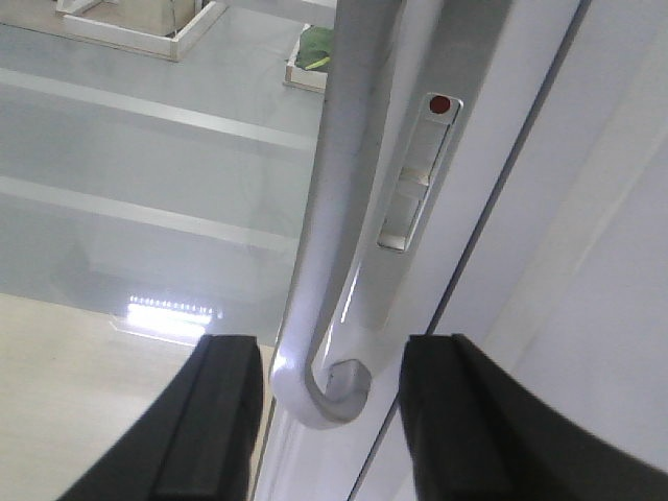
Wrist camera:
Estimate the distance between the camera and the handle seen at 326,271. Use a full sentence. Answer: The z-distance from the camera to the handle seen at 326,271 is 23.2 centimeters.
i need the depth for the spot at pixel 324,214
Use a full sentence. Answer: Along the camera's viewing axis, the spot at pixel 324,214 is 21.6 centimeters out.
distance from camera to the spot at pixel 647,291? Use a full sentence. Answer: The distance from the camera to the spot at pixel 647,291 is 27.4 centimeters.
please estimate depth for the spot at pixel 385,81
Use a full sentence. Answer: Along the camera's viewing axis, the spot at pixel 385,81 is 18.9 centimeters out.
camera to the spot at pixel 315,459 distance pls
Use a full sentence. Answer: The z-distance from the camera to the spot at pixel 315,459 is 37.0 centimeters.
